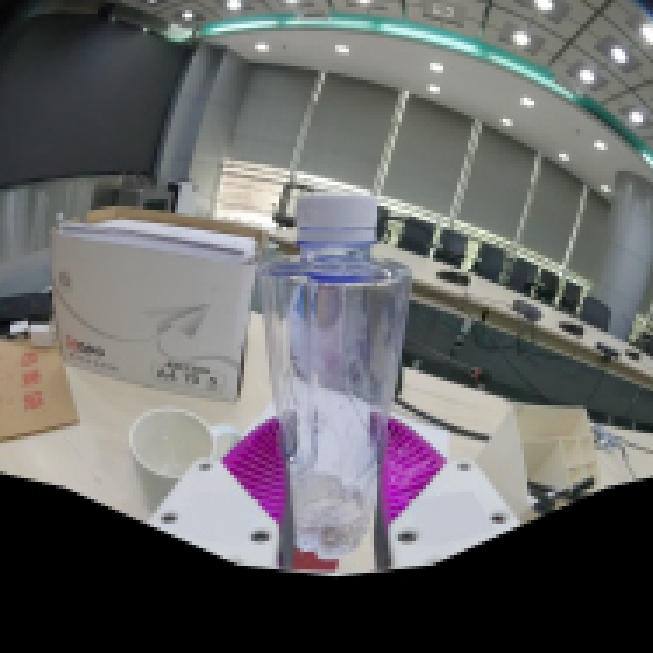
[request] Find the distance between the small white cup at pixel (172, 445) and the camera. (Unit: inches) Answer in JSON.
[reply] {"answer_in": 10.5}
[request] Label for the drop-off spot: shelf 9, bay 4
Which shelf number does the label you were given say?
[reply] The label says shelf 9.
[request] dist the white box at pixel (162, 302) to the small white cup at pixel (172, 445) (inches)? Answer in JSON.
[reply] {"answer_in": 6.7}
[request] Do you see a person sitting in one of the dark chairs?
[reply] No, nobody is there.
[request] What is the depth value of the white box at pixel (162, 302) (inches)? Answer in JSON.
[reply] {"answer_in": 13.1}
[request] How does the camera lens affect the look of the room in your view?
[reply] The wide-angle lens bends the room, so the ceiling and the row of tables look curved.
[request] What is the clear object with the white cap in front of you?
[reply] It is a clear plastic bottle.
